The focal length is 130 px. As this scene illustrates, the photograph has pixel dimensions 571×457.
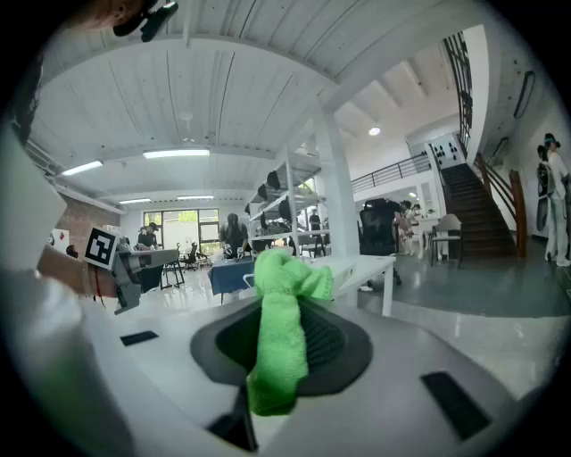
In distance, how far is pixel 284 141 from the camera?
2.266m

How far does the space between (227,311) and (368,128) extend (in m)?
7.234

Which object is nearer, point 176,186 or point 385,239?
point 385,239

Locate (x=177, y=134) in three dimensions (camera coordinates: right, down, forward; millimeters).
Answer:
(-1874, -1611, 1627)

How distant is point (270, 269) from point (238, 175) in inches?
157.97

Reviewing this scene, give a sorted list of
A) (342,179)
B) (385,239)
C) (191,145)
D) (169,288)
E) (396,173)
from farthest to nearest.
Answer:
(396,173) → (169,288) → (191,145) → (385,239) → (342,179)

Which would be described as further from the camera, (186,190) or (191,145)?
(186,190)

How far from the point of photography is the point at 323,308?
79 mm

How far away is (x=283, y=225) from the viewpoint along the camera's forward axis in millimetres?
2233

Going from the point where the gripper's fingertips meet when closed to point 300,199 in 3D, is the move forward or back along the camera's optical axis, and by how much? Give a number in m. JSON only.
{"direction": "forward", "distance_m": 1.559}

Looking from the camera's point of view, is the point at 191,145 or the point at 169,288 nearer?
the point at 191,145

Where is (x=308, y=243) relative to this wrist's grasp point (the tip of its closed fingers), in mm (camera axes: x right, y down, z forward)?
(376, 212, 2252)

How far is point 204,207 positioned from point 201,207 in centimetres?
13.7

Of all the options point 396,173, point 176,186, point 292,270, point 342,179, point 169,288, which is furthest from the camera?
point 396,173

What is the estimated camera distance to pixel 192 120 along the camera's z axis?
145.2 cm

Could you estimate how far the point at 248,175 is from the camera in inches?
142.78

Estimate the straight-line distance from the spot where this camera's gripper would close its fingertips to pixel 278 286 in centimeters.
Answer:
1.6

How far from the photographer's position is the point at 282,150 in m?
2.440

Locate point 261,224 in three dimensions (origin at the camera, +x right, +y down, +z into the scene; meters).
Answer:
(-0.375, -0.057, 1.937)

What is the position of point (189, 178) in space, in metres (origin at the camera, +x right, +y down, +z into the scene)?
(-2.735, -1.382, 3.137)

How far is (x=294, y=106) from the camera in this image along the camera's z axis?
5.225 ft

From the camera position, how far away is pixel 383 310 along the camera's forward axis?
2.820 ft

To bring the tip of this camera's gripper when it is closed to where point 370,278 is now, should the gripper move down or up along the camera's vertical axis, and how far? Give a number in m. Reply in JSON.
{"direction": "down", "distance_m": 0.238}

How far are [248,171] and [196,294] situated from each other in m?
3.176

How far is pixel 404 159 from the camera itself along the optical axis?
426.2cm

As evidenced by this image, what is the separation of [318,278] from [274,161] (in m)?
3.060

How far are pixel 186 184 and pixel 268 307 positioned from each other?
4.592 m
